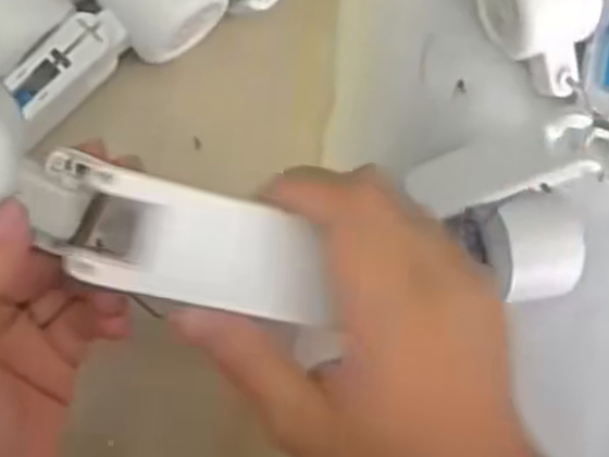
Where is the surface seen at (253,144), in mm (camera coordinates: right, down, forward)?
(-29, -47, 490)

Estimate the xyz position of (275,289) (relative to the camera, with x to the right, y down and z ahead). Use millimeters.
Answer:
(-10, 21, 298)

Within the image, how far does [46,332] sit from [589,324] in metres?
0.319

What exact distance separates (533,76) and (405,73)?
73 millimetres

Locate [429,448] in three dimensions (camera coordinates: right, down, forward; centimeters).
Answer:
(4.3, 7.8, 30.6)

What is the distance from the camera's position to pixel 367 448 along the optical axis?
306mm

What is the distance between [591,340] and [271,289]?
0.285m

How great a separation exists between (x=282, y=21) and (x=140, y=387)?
222 mm

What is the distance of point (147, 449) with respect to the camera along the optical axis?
46.5 cm

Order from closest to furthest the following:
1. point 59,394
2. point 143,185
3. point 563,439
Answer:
point 143,185 → point 59,394 → point 563,439

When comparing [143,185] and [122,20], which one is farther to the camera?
[122,20]

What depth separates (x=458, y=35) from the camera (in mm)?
520

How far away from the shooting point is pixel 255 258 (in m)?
0.295

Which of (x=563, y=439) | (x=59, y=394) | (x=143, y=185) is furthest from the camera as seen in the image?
(x=563, y=439)

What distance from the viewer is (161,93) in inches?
19.10

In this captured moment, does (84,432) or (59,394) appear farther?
(84,432)

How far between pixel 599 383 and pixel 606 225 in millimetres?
92

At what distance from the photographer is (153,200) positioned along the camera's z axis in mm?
281

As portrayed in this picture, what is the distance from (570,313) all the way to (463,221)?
0.099 metres

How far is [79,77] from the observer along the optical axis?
0.439 metres

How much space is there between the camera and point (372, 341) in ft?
0.957

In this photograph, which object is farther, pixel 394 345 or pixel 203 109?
pixel 203 109

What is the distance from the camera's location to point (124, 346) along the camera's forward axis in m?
0.462
